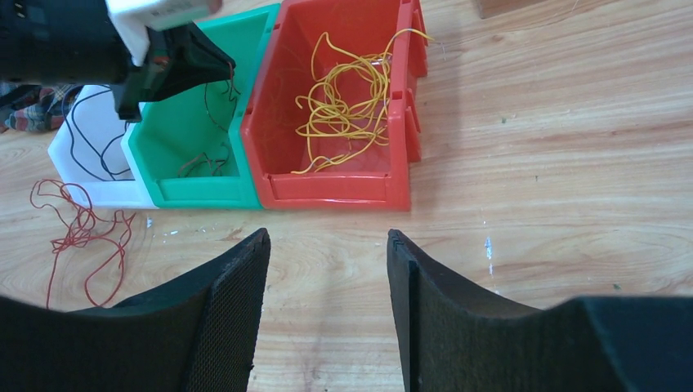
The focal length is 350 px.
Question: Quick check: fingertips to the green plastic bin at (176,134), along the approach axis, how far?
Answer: 18.5cm

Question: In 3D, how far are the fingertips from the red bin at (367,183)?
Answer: 10.2cm

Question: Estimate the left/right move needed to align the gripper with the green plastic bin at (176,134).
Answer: left: 15.8cm

